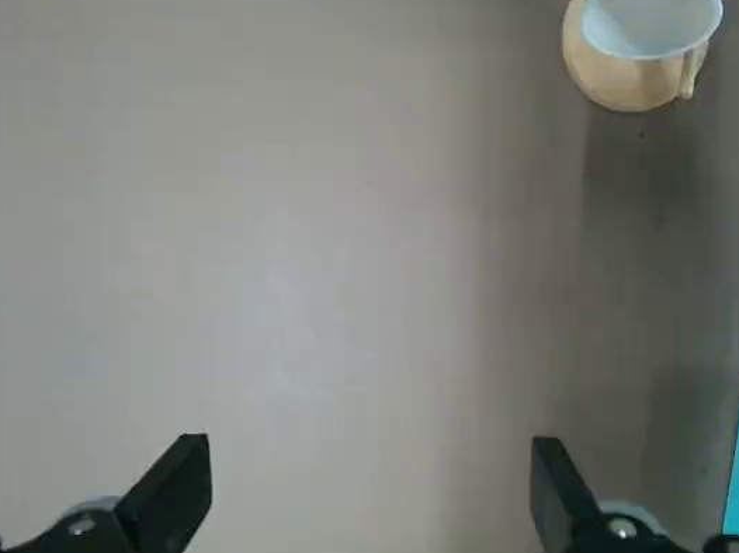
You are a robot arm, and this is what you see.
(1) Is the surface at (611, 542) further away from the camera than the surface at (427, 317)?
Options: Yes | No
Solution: No
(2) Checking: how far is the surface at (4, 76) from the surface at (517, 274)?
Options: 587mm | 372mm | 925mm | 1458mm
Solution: 587mm
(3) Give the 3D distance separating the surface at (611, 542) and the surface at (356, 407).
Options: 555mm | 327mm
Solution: 555mm
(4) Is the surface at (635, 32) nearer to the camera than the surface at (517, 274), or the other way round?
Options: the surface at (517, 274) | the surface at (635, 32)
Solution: the surface at (635, 32)
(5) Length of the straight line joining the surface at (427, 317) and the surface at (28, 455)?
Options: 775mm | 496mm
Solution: 496mm
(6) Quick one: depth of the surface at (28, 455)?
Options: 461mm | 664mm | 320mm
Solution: 664mm
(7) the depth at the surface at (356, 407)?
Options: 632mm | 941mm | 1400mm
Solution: 632mm
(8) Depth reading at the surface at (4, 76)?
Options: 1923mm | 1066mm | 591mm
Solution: 591mm
